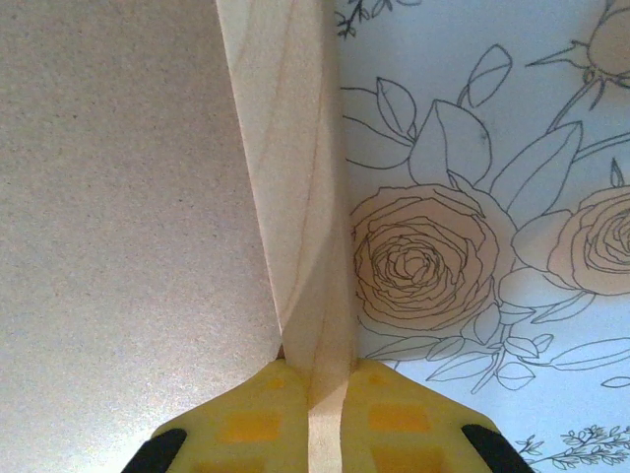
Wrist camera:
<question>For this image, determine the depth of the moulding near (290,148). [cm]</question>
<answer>7.2 cm</answer>
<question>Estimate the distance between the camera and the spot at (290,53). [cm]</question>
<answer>6.5 cm</answer>
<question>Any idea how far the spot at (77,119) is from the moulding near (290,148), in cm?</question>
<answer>4.7 cm</answer>
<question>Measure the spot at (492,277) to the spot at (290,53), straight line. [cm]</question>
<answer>6.2 cm</answer>
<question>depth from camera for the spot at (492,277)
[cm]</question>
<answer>8.5 cm</answer>
